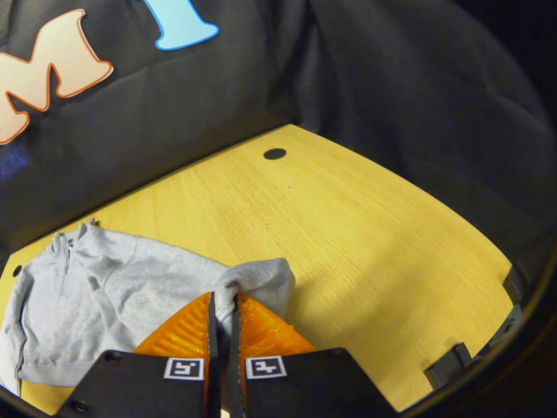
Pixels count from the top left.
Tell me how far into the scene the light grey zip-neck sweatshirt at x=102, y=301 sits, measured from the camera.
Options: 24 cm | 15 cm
24 cm
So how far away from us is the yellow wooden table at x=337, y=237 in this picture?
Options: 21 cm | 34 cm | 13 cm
34 cm
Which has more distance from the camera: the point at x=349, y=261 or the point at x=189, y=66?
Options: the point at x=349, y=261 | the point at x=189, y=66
the point at x=189, y=66
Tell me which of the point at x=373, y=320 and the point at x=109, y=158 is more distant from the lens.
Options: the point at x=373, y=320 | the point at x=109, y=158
the point at x=109, y=158
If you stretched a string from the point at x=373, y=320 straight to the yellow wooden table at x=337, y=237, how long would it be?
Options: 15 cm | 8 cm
15 cm
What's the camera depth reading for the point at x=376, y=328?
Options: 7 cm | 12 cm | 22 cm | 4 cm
22 cm
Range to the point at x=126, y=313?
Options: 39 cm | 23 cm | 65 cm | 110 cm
23 cm
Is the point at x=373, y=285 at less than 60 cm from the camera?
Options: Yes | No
Yes
